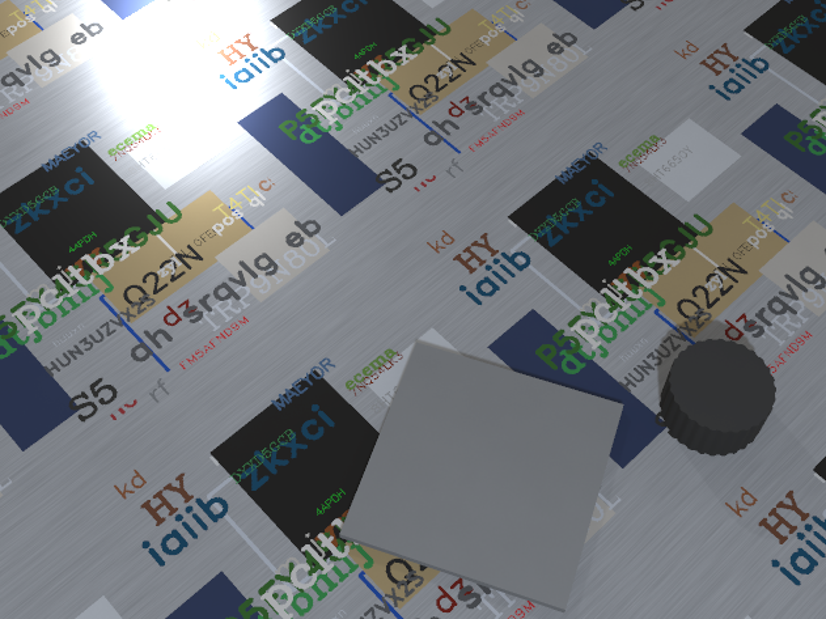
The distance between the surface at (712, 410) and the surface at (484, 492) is 0.090 metres.
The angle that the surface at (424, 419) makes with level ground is 0 deg.
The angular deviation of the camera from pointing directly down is 31 deg.
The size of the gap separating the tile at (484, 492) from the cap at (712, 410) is 0.015 metres.
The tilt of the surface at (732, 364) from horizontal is 0 deg.
